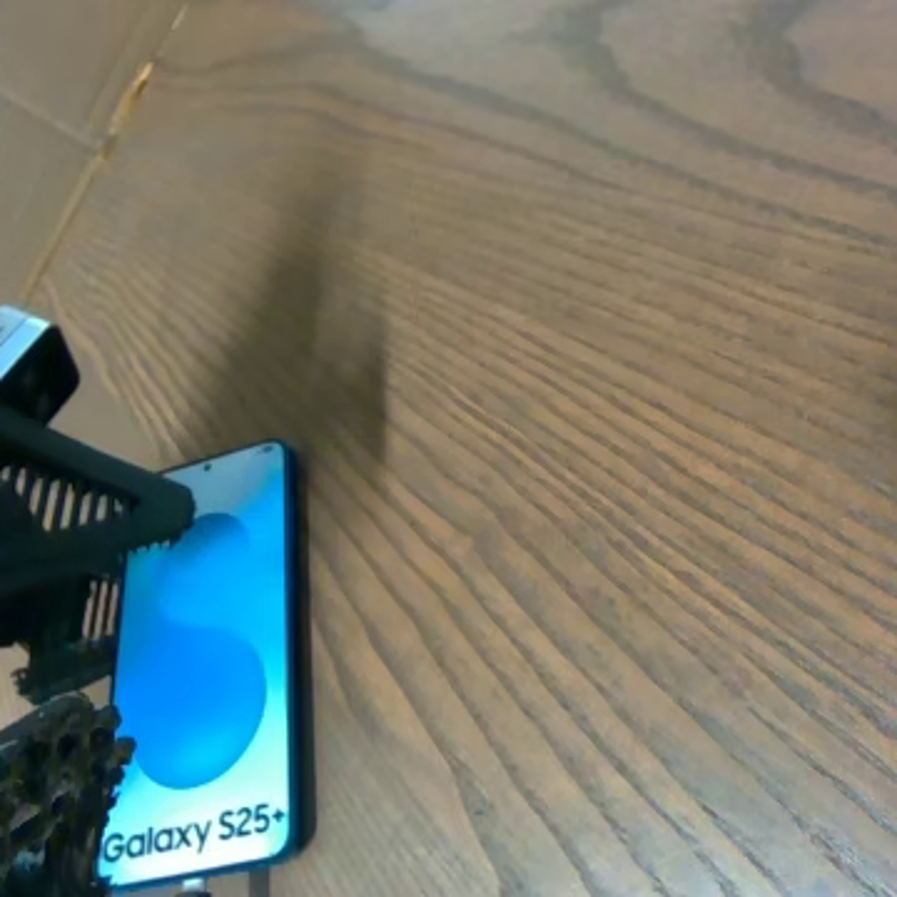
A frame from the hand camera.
vertical distance from gripper axis to the phone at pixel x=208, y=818 (end-effector frame)?
=> To line the gripper up with the phone in its own frame, it must move 15.6 centimeters down.
How far do the fingertips need to slide left or right to match up with the phone?
=> The left/right gap between the gripper fingers and the phone measures 9.3 centimeters to the left.
Find the distance between the phone and the camera.
=> The picture puts the phone at a depth of 27.1 centimeters.
